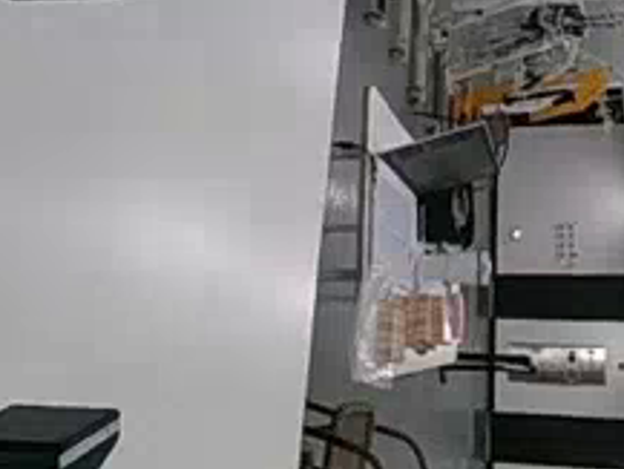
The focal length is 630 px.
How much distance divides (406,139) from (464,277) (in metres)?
0.394

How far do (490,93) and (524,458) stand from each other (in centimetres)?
373.8

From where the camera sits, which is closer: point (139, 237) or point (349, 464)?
point (139, 237)

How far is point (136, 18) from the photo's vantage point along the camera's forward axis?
0.378 metres

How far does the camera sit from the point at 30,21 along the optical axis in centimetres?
30.7

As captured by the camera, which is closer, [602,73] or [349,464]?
[349,464]

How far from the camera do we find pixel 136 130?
38.0cm

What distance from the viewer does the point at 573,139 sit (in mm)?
6341

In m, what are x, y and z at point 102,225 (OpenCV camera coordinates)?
(-0.111, -0.005, 0.357)

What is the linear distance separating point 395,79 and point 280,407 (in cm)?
353.8

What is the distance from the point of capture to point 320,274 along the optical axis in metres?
1.348

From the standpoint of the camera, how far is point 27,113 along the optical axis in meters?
0.307

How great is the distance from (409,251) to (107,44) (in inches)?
47.53

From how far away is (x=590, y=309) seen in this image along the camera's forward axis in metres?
6.182

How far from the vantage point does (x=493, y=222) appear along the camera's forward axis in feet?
21.575

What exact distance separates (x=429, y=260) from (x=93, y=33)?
1368 mm

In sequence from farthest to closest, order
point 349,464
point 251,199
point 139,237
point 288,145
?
point 349,464 → point 288,145 → point 251,199 → point 139,237

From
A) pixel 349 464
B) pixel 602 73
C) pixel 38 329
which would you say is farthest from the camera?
pixel 602 73

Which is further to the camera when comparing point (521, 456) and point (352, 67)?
point (521, 456)

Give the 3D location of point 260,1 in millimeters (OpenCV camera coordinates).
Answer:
(-43, -199, 533)

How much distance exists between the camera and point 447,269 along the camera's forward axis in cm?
161.8

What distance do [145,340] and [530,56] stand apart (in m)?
4.899

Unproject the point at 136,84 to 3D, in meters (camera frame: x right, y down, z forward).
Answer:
(-0.101, -0.088, 0.380)
